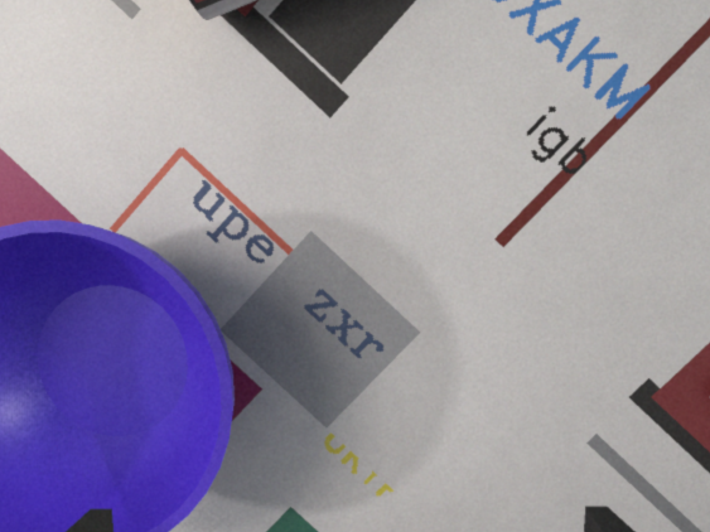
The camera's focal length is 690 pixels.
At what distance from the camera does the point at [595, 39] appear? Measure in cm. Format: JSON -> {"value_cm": 18.8}
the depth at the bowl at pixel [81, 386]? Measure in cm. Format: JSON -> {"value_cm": 21.0}
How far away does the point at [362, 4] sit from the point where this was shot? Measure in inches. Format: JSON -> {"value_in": 7.5}
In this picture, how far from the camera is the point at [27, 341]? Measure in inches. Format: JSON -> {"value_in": 8.2}
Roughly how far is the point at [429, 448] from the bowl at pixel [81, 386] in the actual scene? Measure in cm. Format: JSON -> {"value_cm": 10.8}
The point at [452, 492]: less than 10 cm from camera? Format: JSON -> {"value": false}
